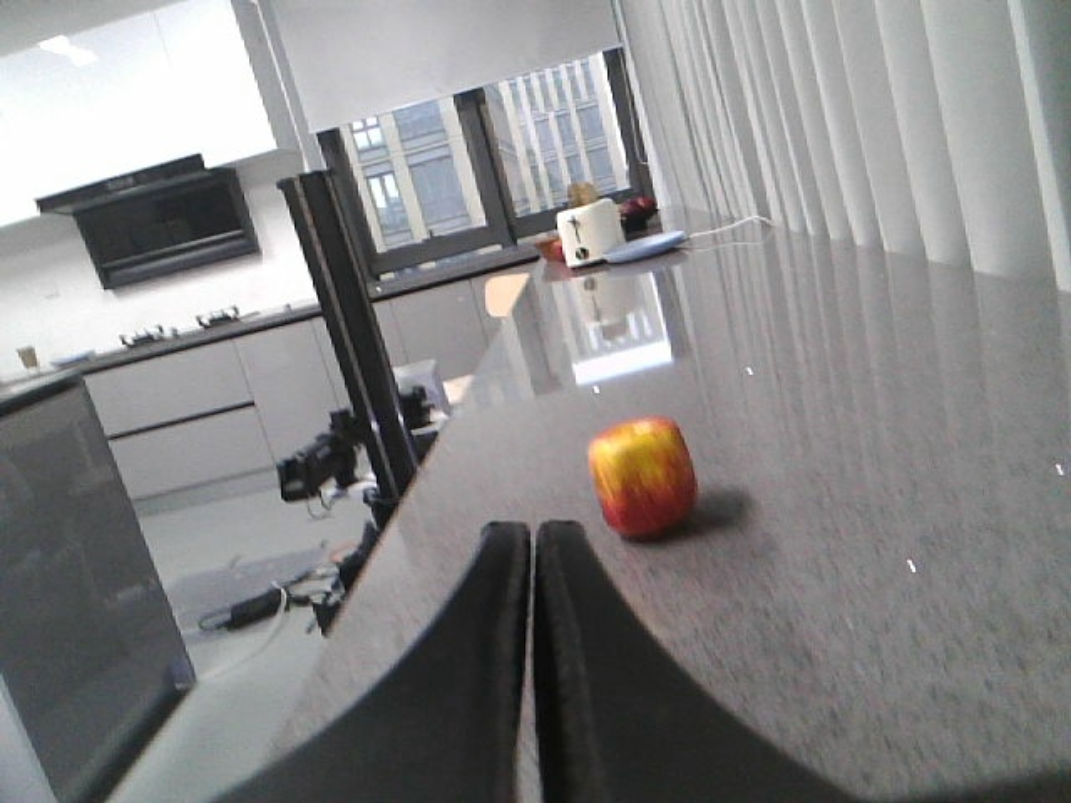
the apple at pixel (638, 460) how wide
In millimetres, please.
Probably around 62 mm.
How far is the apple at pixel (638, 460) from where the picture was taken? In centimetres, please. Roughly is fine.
The camera is 50 cm from the apple at pixel (638, 460).
